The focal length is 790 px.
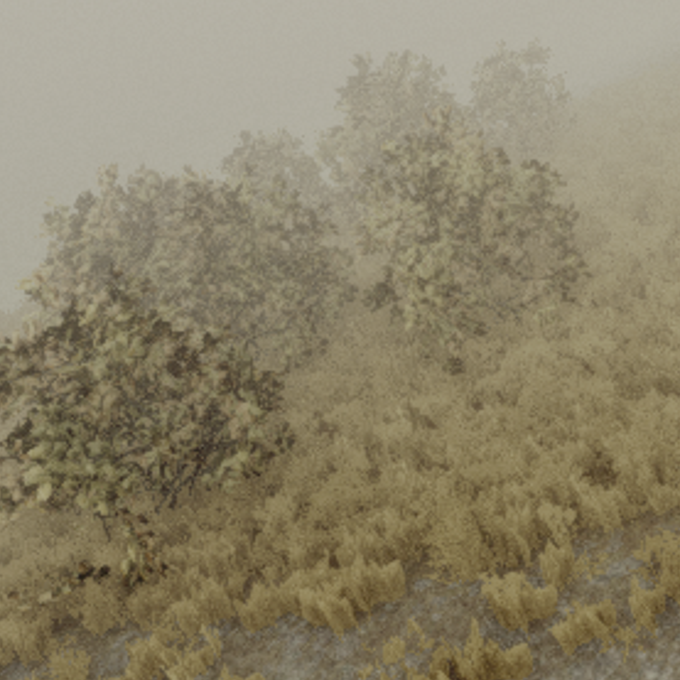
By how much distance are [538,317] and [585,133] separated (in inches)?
391

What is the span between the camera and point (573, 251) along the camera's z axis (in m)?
10.9

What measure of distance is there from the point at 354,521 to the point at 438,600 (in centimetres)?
141

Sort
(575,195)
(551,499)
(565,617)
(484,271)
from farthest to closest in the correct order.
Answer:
1. (575,195)
2. (484,271)
3. (551,499)
4. (565,617)

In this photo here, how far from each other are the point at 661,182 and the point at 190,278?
768cm

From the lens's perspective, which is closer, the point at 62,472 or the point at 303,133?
the point at 62,472

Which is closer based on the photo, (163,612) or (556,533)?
(556,533)

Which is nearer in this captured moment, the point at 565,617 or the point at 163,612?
the point at 565,617

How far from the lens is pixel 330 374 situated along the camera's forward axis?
11.3 meters

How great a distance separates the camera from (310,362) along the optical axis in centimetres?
1264

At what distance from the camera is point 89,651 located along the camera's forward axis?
27.6 feet

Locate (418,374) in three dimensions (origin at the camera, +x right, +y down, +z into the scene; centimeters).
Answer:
(110, 38, 1061)

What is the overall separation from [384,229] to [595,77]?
2033 cm

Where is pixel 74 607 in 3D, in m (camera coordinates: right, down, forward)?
(-2.76, 2.74, 9.43)

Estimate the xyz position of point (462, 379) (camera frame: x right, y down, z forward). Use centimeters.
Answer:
(158, 42, 988)

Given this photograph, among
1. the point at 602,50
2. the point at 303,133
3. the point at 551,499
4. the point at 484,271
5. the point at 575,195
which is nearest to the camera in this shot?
the point at 551,499

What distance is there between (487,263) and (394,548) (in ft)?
15.2

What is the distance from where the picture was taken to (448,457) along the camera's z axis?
8376 millimetres

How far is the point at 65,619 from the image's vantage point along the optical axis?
9.32m

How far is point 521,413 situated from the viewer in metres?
8.36
